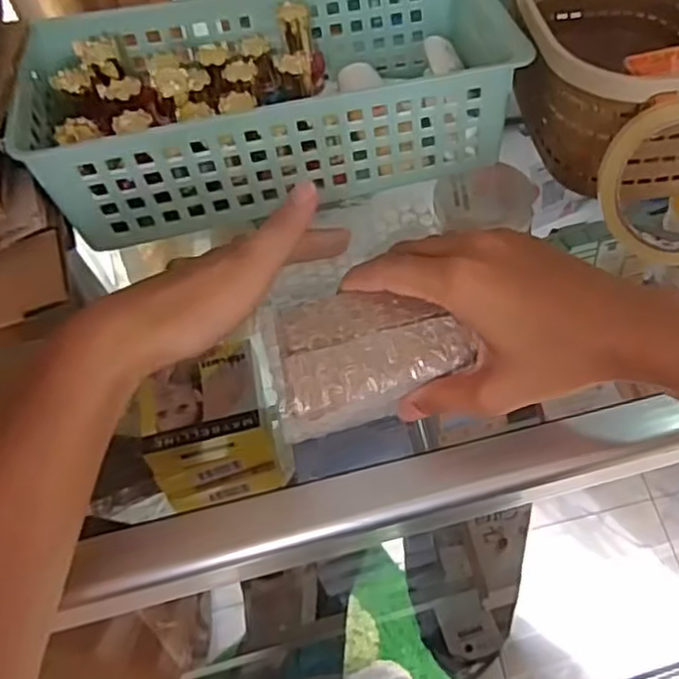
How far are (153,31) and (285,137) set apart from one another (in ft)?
0.460

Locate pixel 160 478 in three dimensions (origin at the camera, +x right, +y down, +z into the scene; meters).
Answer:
(-0.129, 0.104, 0.562)

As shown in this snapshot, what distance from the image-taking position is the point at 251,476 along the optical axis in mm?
592

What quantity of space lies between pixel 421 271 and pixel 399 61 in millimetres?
287

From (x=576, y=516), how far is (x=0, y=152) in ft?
3.911

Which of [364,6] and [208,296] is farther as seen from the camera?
[364,6]

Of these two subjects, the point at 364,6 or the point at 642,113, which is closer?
the point at 642,113

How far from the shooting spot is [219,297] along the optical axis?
0.333m

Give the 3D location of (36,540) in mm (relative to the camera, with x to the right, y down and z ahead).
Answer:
(-112, 76, 295)

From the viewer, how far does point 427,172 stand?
1.522 ft

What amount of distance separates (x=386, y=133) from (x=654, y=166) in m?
0.170

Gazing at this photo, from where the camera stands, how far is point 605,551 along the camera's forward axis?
1263 mm

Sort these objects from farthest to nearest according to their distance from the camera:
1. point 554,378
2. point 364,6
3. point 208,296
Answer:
point 364,6 > point 208,296 > point 554,378

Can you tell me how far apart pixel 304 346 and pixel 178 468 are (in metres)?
0.272

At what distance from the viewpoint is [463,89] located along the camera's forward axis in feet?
1.370

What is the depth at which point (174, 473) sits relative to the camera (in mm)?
560

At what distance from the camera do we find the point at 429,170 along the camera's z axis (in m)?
0.463

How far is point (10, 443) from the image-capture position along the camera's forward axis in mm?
295

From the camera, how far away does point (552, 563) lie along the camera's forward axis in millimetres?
1248

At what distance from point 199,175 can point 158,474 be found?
0.780 feet

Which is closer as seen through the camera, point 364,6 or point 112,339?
point 112,339

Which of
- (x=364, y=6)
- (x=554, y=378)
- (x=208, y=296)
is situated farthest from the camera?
(x=364, y=6)

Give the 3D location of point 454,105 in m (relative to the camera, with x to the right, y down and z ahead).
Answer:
(0.072, -0.146, 0.425)
